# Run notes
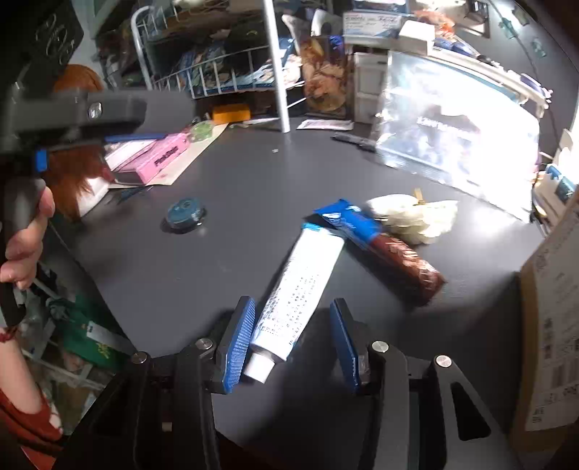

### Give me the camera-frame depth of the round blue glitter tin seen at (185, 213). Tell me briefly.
Roughly 188 millimetres from the viewpoint.

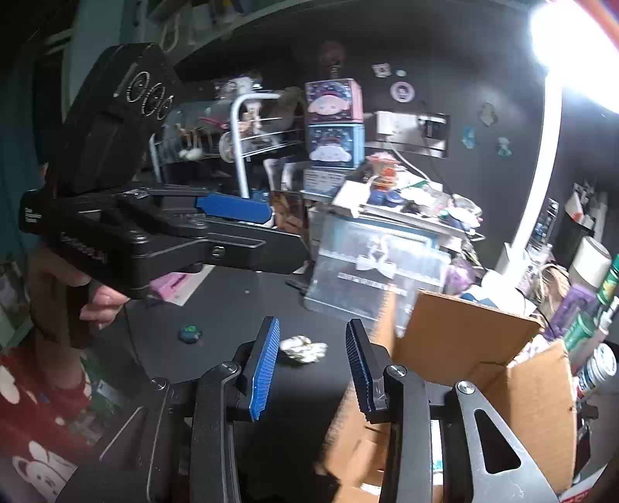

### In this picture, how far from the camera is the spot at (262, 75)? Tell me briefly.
I'd estimate 503 millimetres.

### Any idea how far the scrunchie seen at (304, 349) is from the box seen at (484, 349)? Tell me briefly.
It comes to 229 millimetres.

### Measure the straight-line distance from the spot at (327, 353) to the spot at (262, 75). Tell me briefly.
Roughly 702 millimetres in a straight line.

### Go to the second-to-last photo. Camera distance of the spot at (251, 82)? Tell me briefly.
That's 279 millimetres.

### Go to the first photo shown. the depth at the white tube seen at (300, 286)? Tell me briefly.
The white tube seen at (300, 286) sits about 130 millimetres away.

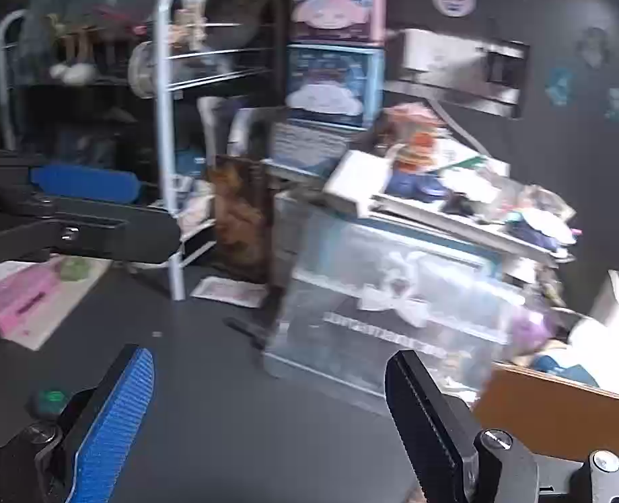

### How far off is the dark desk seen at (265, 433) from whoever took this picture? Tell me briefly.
About 344 millimetres from the camera.

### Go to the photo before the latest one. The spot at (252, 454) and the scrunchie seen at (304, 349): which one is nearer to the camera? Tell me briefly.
The closer one is the spot at (252, 454).

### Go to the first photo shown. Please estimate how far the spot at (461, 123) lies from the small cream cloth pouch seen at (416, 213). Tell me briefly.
My estimate is 184 millimetres.

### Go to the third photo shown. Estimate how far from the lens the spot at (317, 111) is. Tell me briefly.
Depth: 426 millimetres.

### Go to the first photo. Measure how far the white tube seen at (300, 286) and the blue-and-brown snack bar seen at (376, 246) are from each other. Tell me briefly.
It's about 57 millimetres.

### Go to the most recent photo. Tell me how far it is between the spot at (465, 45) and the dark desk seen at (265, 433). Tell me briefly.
Looks like 512 millimetres.

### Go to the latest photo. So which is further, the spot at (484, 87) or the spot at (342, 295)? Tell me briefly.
Farther: the spot at (484, 87)

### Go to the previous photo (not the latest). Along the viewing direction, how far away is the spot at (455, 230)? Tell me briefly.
Close to 323 millimetres.

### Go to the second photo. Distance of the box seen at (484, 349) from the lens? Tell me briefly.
About 176 millimetres.

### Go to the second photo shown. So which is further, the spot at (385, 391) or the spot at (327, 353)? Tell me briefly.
The spot at (327, 353), I'd say.

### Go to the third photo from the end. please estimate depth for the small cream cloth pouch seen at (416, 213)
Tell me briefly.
About 131 millimetres from the camera.

